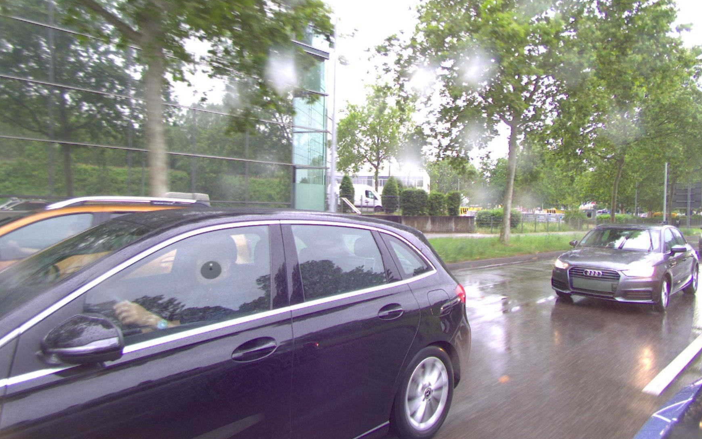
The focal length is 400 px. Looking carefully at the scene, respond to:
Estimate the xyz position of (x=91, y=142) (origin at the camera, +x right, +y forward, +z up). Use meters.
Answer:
(-9.85, 15.03, 2.79)

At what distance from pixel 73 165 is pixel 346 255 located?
49.8 feet

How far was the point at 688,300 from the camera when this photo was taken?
743cm

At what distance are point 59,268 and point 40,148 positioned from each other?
48.9 feet

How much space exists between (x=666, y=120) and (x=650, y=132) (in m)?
3.45

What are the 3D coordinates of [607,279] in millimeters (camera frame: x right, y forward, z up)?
(4214, 6684, -942)

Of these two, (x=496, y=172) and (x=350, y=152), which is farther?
(x=496, y=172)

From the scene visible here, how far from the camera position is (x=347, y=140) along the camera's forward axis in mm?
43164

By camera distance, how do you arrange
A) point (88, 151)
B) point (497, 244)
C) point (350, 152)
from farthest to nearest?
point (350, 152) > point (497, 244) > point (88, 151)

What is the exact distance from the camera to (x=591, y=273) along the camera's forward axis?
6.85 m

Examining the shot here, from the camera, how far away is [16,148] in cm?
1360

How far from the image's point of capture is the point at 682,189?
42.9 meters

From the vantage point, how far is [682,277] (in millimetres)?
7203

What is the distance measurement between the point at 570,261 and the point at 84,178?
634 inches

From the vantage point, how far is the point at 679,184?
125 feet

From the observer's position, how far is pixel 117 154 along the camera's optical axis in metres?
15.6

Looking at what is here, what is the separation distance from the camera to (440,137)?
1911 centimetres

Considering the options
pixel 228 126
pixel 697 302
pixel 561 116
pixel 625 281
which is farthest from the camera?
pixel 561 116

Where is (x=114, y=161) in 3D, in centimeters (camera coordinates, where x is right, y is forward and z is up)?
(-929, 1557, 219)

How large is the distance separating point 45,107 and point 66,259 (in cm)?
1518

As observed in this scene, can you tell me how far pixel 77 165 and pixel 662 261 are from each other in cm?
1752

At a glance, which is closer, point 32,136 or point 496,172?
point 32,136

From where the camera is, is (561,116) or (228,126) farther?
(561,116)
